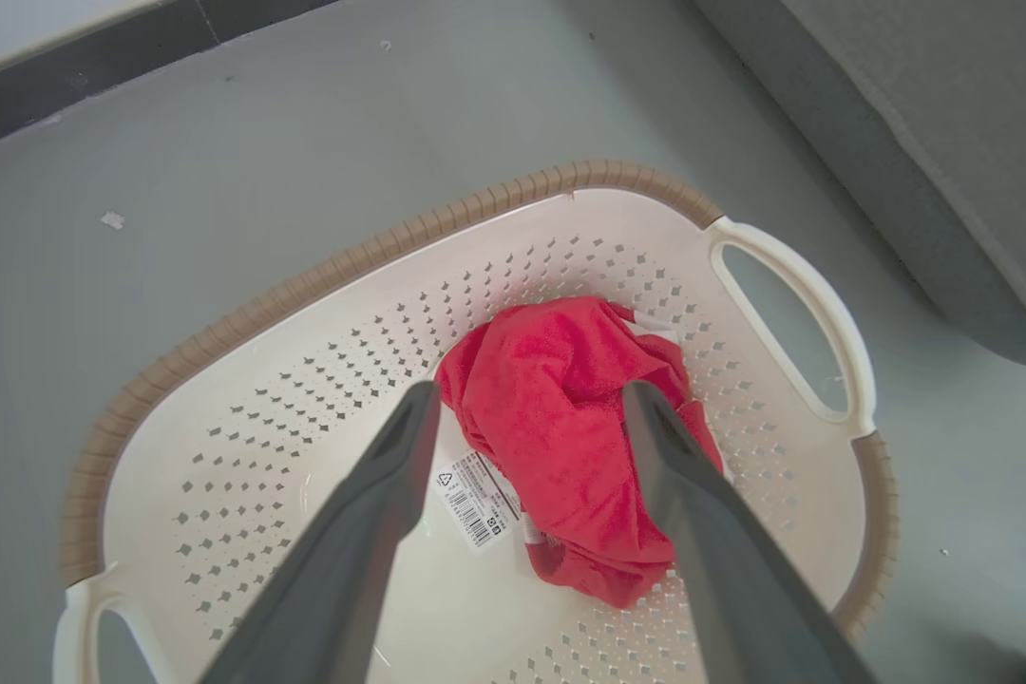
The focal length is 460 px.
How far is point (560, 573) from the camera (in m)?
0.264
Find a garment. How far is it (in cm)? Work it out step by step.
Location: (537, 371)
Opposite edges: (524, 306), (666, 569)
Size in pixels = √((666 - 524)² + (569 - 306)²) = 299 px
Physical size ≈ 16.9 cm
Distance from the camera = focal length · physical size / size in pixels = 460 · 16.9 / 299 = 26.0 cm
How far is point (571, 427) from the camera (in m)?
0.248
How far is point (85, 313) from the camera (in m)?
0.315
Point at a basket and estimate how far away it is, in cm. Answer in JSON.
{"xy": [233, 433], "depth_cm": 22.0}
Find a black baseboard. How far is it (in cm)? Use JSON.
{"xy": [72, 69], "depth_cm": 32.2}
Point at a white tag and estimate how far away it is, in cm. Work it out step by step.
Location: (469, 483)
Opposite edges: (456, 461), (504, 537)
Size in pixels = √((504 - 456)² + (537 - 461)²) = 90 px
Physical size ≈ 5.9 cm
Distance from the camera = focal length · physical size / size in pixels = 460 · 5.9 / 90 = 30.2 cm
